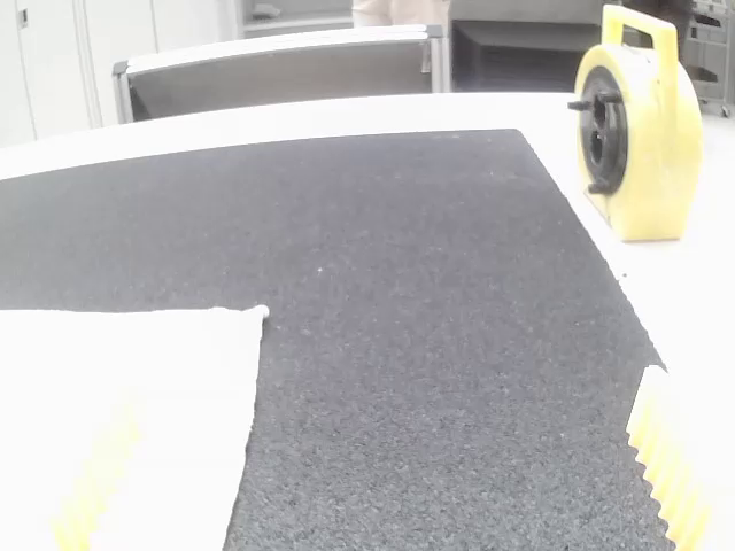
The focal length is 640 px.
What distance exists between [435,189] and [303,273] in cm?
21.1

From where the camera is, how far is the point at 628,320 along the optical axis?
44.7 cm

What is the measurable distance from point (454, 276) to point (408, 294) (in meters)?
0.047

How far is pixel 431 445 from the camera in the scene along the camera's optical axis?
1.163ft

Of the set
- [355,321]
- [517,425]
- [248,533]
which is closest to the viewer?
[248,533]

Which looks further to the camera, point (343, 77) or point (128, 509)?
point (343, 77)

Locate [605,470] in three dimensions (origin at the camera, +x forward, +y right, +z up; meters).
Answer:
(0.323, 0.129, -0.103)

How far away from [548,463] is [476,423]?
0.176ft

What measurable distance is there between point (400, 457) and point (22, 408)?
0.905 ft

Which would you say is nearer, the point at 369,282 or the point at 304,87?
the point at 369,282

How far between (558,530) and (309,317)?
0.835 ft

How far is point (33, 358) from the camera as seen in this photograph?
17.29 inches

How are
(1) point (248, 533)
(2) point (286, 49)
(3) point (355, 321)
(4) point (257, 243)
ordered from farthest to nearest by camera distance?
(2) point (286, 49) > (4) point (257, 243) > (3) point (355, 321) > (1) point (248, 533)

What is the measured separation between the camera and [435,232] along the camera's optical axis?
23.09 inches

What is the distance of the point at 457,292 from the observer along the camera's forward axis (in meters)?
0.496

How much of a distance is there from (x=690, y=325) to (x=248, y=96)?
1225mm

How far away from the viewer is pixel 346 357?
431 mm

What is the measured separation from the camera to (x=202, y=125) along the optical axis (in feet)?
3.228

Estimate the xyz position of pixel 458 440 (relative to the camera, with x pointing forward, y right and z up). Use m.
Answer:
(0.356, 0.048, -0.088)

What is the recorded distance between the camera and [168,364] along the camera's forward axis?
430 millimetres

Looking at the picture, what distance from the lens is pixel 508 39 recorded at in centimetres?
298.3

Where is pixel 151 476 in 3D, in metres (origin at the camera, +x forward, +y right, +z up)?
(0.337, -0.132, -0.111)

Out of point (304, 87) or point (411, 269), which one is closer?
point (411, 269)
